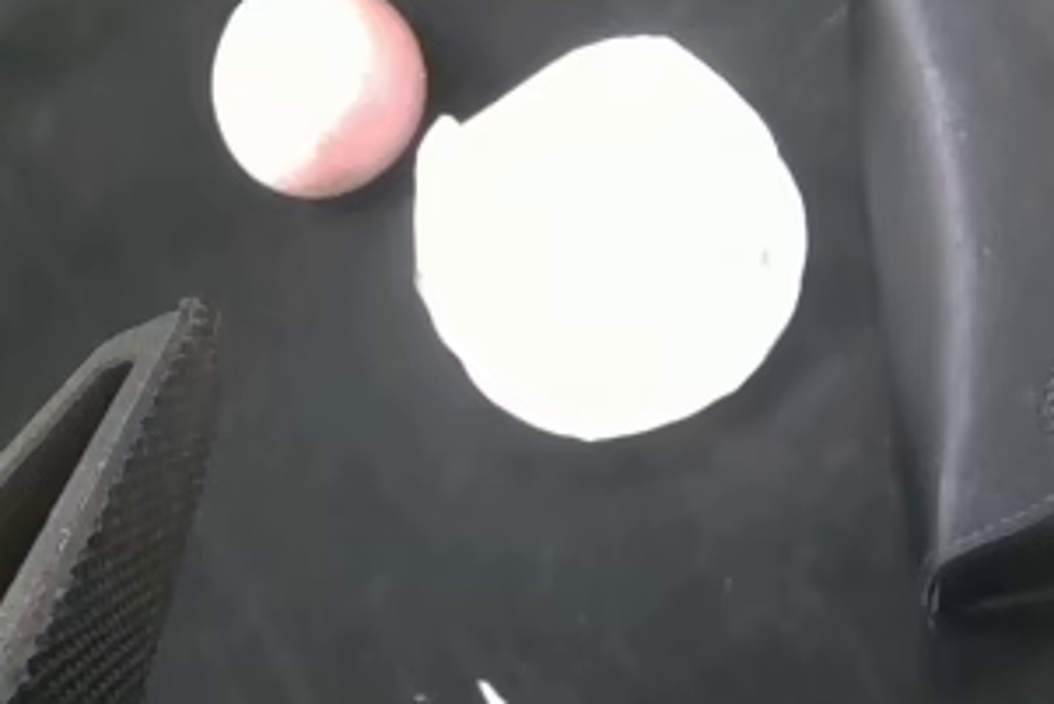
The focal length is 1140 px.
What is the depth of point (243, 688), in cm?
31.7
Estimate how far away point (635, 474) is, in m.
0.300
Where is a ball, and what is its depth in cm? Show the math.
Location: (316, 68)
Edges: (211, 87), (425, 87)
Size in pixels = 425 - 211 = 214 px
Real size ~ 6.7 cm
Distance from the camera = focal length * real size / size in pixels = 1140 * 6.7 / 214 = 35.7 cm
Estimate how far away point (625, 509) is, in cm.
29.7
